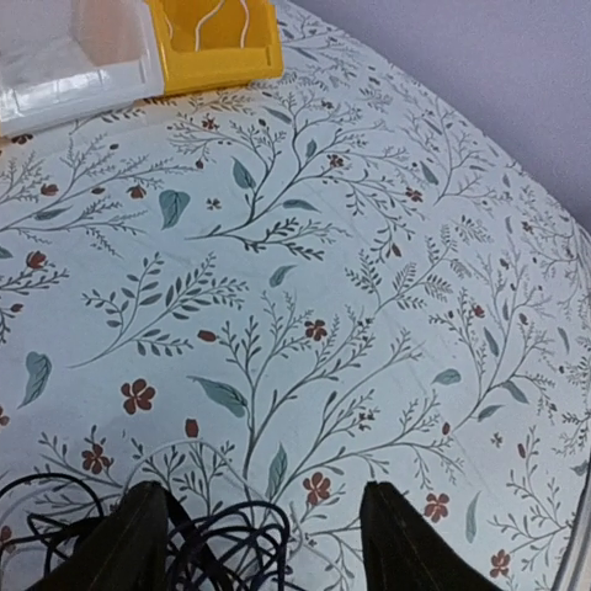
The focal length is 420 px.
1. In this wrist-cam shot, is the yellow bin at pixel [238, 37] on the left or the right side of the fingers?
left
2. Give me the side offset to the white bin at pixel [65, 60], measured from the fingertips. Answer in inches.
6.9 in to the left
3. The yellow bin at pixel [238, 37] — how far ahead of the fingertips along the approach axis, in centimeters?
34.2 cm
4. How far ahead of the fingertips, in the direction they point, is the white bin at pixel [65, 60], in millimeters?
296 mm
